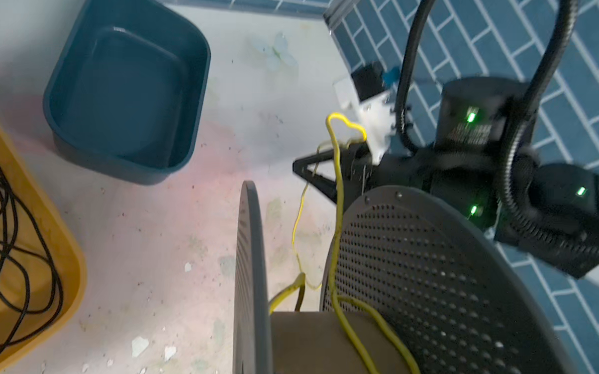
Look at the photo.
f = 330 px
measured depth of the spot at pixel (73,60): 371 mm
viewer distance to the spot at pixel (131,216): 388 mm
viewer distance to the spot at pixel (105,340): 326 mm
the spot at pixel (462,308) camera depth: 104 mm
the spot at pixel (204,65) depth (from camera): 468 mm
